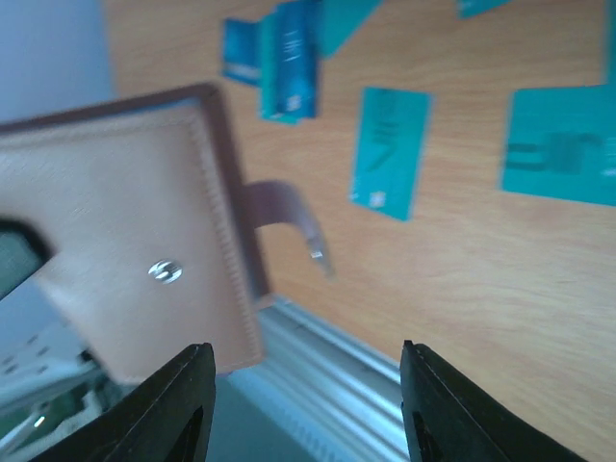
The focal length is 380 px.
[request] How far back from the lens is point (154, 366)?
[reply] roughly 15.0 cm
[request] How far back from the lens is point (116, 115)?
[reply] roughly 10.3 cm
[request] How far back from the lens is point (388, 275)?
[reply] roughly 28.4 cm
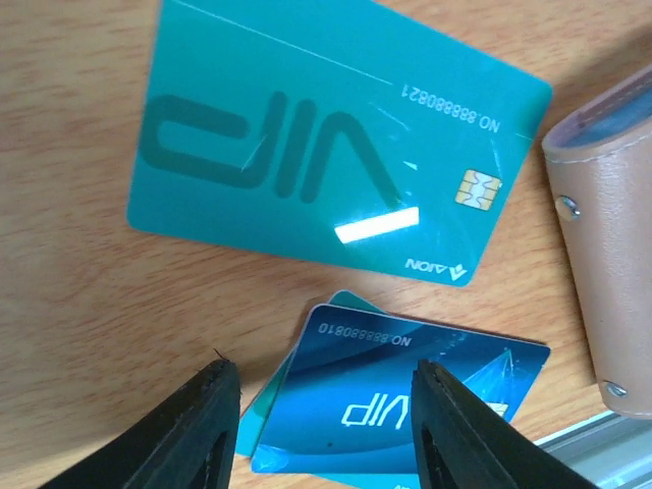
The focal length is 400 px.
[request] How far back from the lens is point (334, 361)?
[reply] roughly 10.3 cm
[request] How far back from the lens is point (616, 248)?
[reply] roughly 9.7 cm
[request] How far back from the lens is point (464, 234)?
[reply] roughly 10.1 cm
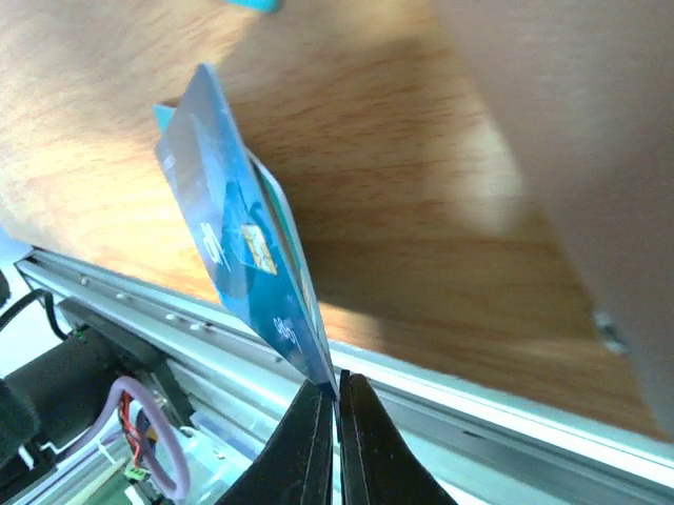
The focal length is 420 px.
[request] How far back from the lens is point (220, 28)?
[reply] roughly 8.4 cm
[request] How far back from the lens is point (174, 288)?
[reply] roughly 18.1 cm
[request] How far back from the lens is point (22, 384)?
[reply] roughly 26.6 cm
